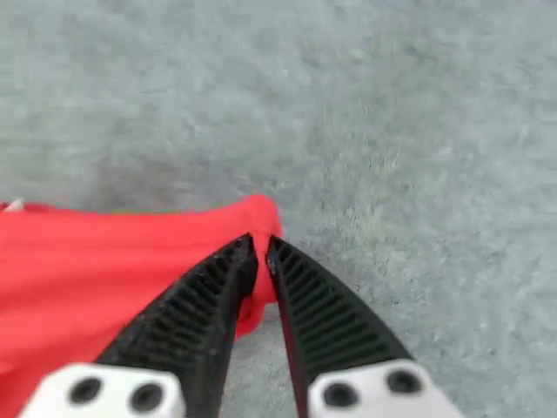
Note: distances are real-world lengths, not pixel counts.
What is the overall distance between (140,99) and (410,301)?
0.182 metres

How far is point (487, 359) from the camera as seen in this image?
24.5 cm

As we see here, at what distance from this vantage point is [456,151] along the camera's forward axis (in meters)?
0.234

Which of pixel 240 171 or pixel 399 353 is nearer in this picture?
pixel 399 353

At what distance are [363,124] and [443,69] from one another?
0.061 metres

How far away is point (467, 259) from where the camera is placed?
0.238 meters

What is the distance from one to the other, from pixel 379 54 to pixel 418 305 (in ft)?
0.473

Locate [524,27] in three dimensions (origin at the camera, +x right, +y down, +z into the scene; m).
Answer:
(0.155, -0.109, 0.244)

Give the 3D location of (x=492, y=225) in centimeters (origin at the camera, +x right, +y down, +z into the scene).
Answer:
(13.3, 1.4, 24.2)

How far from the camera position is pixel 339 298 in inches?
3.97

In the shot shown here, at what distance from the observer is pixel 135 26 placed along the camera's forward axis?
0.610 feet

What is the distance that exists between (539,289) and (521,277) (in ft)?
0.054

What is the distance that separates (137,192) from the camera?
0.615 ft

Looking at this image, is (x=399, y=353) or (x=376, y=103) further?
(x=376, y=103)

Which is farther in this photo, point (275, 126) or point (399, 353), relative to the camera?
point (275, 126)

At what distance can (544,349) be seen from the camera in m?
0.255

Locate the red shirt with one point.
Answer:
(104, 261)

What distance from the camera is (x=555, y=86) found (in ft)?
0.825
